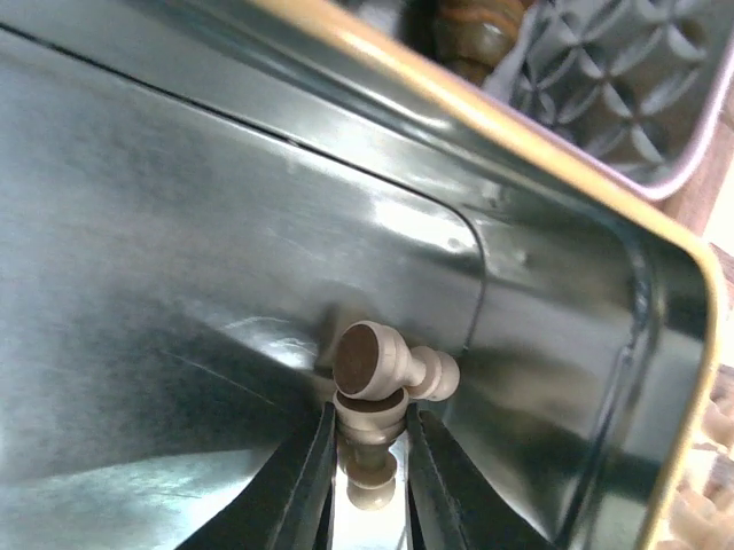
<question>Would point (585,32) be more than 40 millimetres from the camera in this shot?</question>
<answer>yes</answer>
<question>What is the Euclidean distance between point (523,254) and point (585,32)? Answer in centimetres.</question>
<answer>~4.6 centimetres</answer>
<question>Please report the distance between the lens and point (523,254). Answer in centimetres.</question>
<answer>~9.5 centimetres</answer>
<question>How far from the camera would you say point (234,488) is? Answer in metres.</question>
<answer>~0.095 metres</answer>
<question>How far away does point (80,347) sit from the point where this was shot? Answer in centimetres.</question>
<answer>~7.5 centimetres</answer>
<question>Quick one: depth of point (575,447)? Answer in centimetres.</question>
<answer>~8.3 centimetres</answer>
